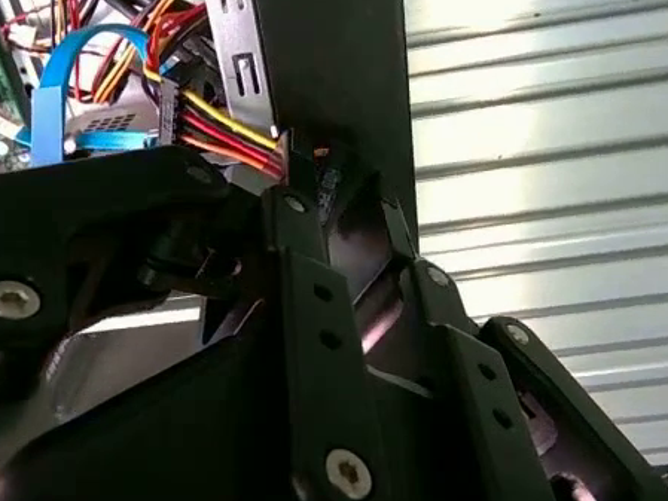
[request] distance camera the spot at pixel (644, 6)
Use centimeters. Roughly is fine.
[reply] 32
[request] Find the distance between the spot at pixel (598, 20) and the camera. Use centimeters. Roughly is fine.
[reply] 32
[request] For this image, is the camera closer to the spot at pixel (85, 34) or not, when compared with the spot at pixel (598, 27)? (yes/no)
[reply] yes
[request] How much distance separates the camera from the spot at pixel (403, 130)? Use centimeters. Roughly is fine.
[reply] 16
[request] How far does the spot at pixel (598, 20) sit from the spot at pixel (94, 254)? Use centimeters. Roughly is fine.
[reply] 32
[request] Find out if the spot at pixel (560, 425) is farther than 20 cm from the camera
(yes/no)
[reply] no
